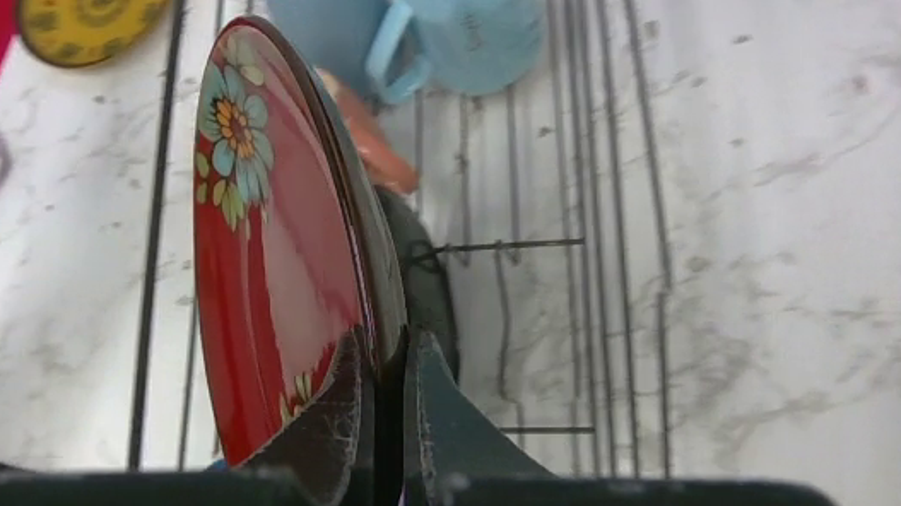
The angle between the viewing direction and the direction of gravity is 17 degrees.
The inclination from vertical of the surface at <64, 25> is 82 degrees.
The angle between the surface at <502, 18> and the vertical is 5 degrees.
